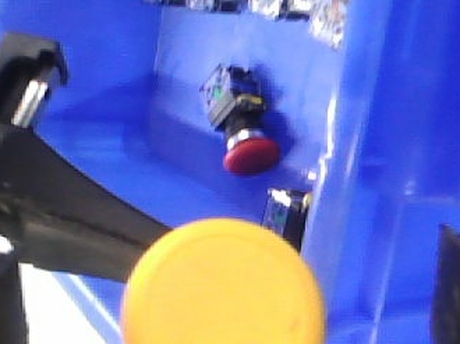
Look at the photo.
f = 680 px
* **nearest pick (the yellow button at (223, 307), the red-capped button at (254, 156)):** The yellow button
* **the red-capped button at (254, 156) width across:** 37 mm
